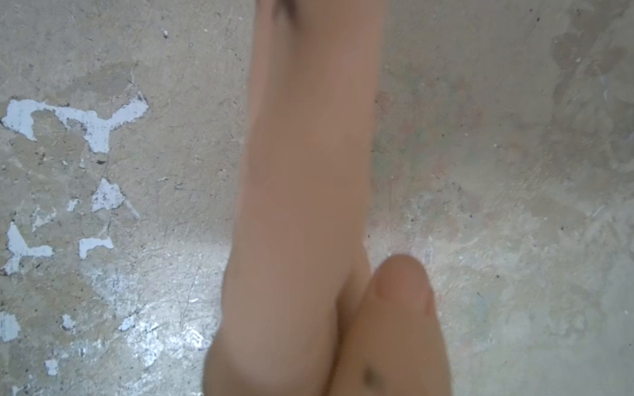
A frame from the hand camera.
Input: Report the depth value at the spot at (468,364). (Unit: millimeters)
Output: It's roughly 190 millimeters from the lens.
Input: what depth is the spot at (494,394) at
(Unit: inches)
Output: About 8 inches from the camera.
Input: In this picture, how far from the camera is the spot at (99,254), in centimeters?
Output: The camera is 15 centimeters from the spot at (99,254).
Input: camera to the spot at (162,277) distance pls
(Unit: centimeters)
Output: Approximately 15 centimeters.
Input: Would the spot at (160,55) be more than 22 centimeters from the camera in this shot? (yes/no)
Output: No.
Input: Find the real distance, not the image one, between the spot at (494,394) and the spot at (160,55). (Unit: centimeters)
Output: Estimated: 25 centimeters.
